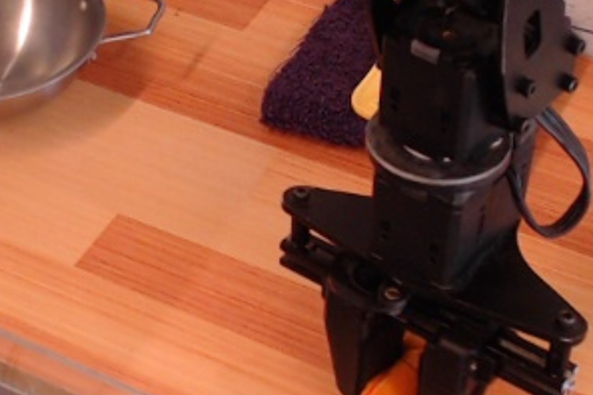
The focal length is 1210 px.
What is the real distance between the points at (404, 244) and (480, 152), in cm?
4.0
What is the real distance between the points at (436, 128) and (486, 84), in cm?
1.9
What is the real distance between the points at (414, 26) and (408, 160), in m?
0.04
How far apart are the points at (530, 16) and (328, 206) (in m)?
0.11
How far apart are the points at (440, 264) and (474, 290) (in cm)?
1.5
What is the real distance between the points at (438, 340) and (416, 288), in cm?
2.7
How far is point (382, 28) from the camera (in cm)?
32.4
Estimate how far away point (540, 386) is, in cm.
35.6
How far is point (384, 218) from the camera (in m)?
0.35
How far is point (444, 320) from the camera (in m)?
0.37
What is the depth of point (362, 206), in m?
0.38
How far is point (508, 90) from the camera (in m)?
0.30
